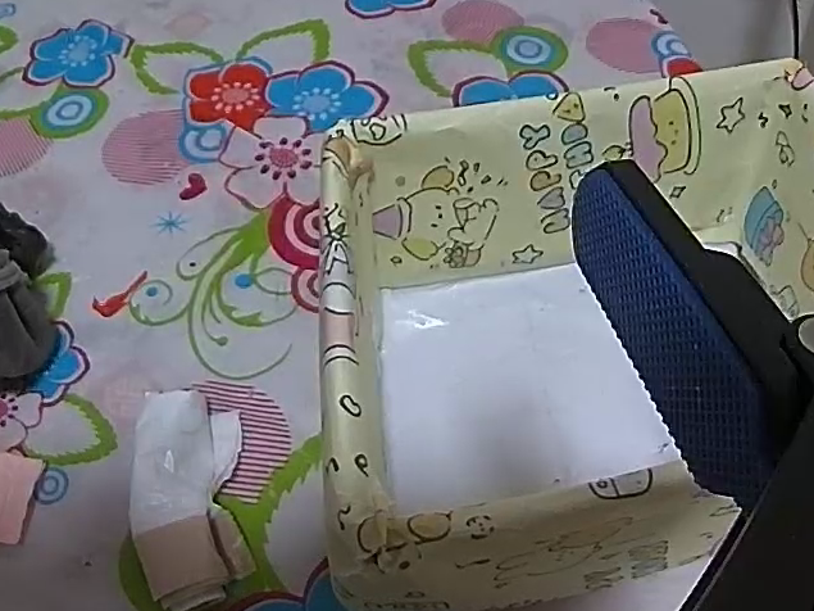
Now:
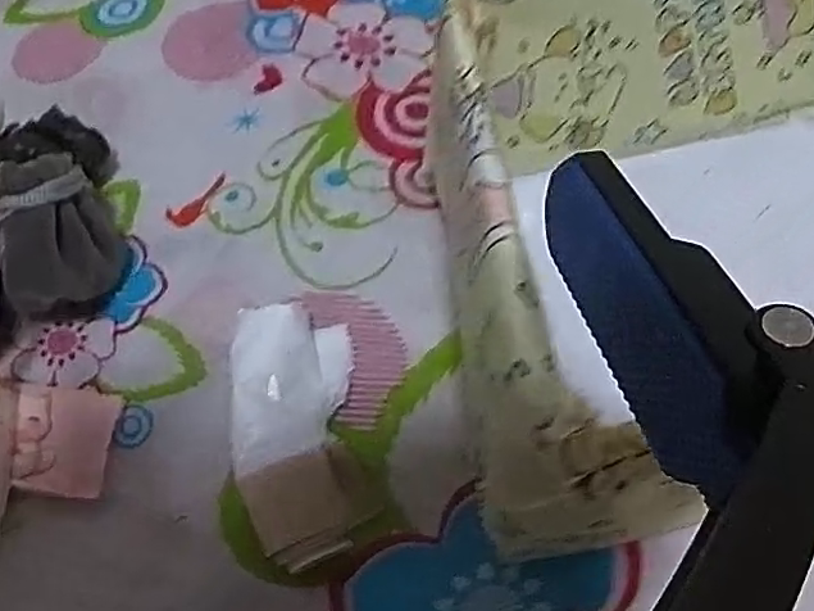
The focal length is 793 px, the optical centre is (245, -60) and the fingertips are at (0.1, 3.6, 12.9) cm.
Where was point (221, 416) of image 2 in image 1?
[124, 482]
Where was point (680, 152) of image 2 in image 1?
[557, 272]
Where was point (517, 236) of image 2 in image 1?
[360, 352]
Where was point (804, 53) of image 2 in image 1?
[677, 187]
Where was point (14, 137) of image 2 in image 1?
out of view
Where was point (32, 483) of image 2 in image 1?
out of view
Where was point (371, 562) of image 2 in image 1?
out of view
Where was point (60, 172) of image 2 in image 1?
out of view
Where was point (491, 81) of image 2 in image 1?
[370, 210]
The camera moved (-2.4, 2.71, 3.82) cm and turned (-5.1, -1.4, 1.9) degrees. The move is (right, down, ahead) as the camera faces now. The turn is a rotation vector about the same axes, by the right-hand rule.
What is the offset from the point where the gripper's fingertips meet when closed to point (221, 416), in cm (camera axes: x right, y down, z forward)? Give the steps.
Same point in image 1: (124, 482)
Lens distortion: too large to triangulate
Depth by eye ≈ 22.5 cm
Right of the camera ≈ -0.8 cm
Down from the camera ≈ 15.5 cm
Offset = (right, down, depth) − fingertips = (-0.8, 15.5, 22.5) − (0.1, 3.6, 12.9) = (-0.9, 11.9, 9.6) cm
Would the fingertips close on that exact spot? no
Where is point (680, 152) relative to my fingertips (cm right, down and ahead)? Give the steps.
Same point in image 1: (557, 272)
Lens distortion: too large to triangulate
Depth by eye ≈ 26.5 cm
Right of the camera ≈ 16.8 cm
Down from the camera ≈ 8.2 cm
Offset = (right, down, depth) − fingertips = (16.8, 8.2, 26.5) − (0.1, 3.6, 12.9) = (16.7, 4.6, 13.6) cm
Would the fingertips close on that exact spot? no
